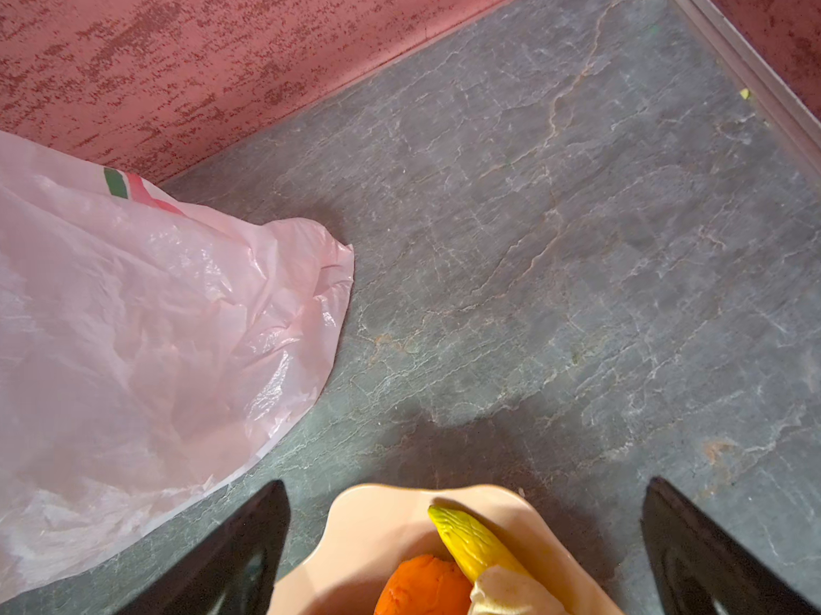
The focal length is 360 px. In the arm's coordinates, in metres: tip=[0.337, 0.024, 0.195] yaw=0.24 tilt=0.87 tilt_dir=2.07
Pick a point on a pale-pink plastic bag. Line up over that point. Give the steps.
Pale-pink plastic bag: pixel (146, 319)
Going straight down, the gripper lands at: (529, 467)
Gap right in the image ≈ -0.197 m
Gap up in the image ≈ 0.078 m
Image right, in the arm's axes = (cos(yaw), sin(yaw)) = (cos(0.24), sin(0.24)) = (0.971, 0.238)
Image up, in the arm's axes = (-sin(yaw), cos(yaw)) = (-0.238, 0.971)
Move = gap right · image right + gap up · image up = -0.197 · (0.971, 0.238) + 0.078 · (-0.238, 0.971) = (-0.210, 0.029) m
New position = tip + move = (0.337, 0.024) + (-0.210, 0.029) = (0.127, 0.053) m
Distance to move = √((-0.210)² + 0.029²) = 0.212 m
Already lined up (within 0.02 m)? 0.212 ≥ 0.02, so no
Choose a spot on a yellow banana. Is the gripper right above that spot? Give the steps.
Yellow banana: pixel (474, 546)
Going straight down, the gripper lands at: (529, 467)
Gap right in the image ≈ -0.025 m
Gap up in the image ≈ -0.034 m
Image right, in the arm's axes = (cos(yaw), sin(yaw)) = (cos(0.24), sin(0.24)) = (0.971, 0.238)
Image up, in the arm's axes = (-sin(yaw), cos(yaw)) = (-0.238, 0.971)
Move = gap right · image right + gap up · image up = -0.025 · (0.971, 0.238) + (-0.034) · (-0.238, 0.971) = (-0.016, -0.039) m
New position = tip + move = (0.337, 0.024) + (-0.016, -0.039) = (0.321, -0.015) m
Distance to move = √((-0.016)² + (-0.039)²) = 0.042 m
Lined up (within 0.02 m)? 0.042 ≥ 0.02, so no
